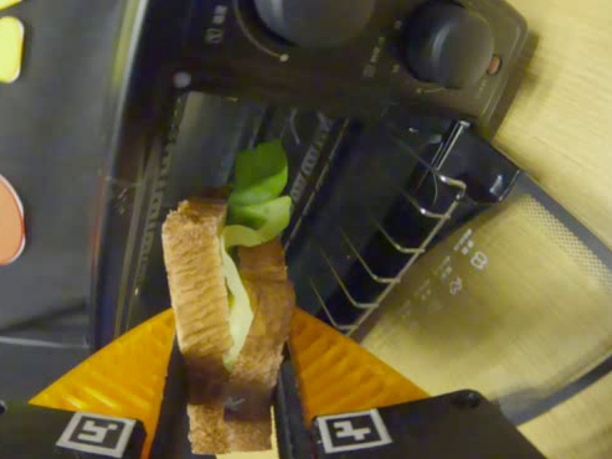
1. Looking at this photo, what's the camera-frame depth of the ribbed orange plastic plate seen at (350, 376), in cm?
10.5
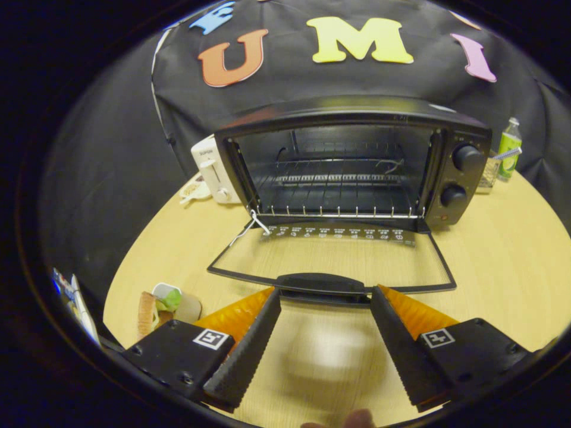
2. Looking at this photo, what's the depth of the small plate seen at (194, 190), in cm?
52.6
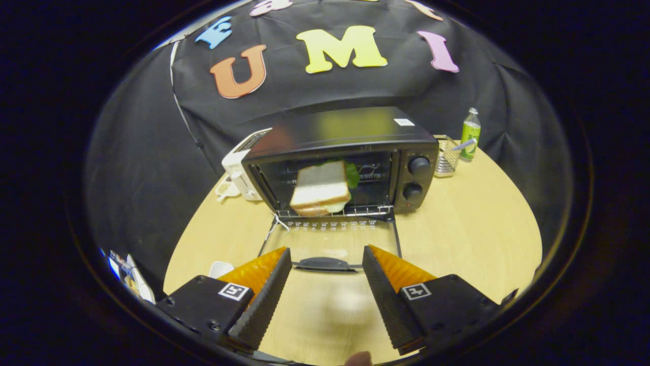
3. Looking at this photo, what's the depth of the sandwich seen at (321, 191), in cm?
29.4
